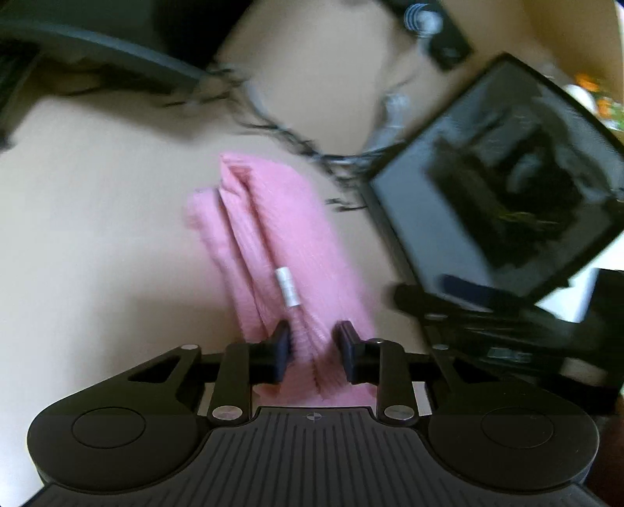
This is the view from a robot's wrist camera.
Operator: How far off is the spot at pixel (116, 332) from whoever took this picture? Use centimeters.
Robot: 14cm
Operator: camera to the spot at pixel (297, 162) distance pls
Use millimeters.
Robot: 450mm
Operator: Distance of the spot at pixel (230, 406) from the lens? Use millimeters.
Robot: 63mm
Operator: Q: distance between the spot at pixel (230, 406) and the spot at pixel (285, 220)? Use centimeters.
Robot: 11cm
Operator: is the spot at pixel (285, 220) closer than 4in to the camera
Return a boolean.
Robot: false
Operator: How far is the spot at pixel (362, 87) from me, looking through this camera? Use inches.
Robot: 18in
